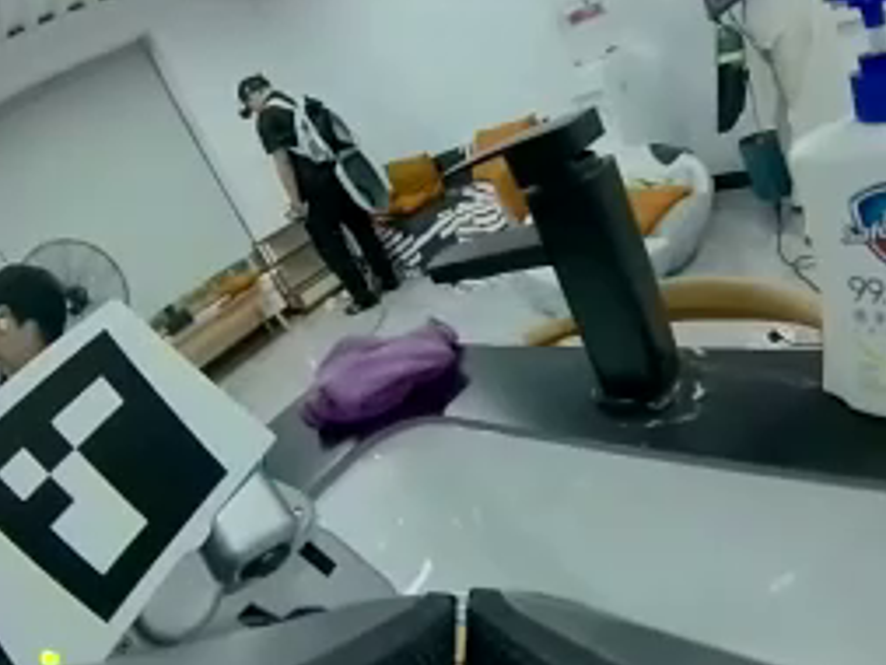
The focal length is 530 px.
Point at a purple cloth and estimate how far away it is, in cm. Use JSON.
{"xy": [376, 379], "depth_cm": 46.7}
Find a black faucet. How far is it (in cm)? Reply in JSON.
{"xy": [586, 236], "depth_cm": 28.6}
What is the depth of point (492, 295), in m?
2.847
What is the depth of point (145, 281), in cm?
371.2
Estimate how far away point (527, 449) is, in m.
0.354
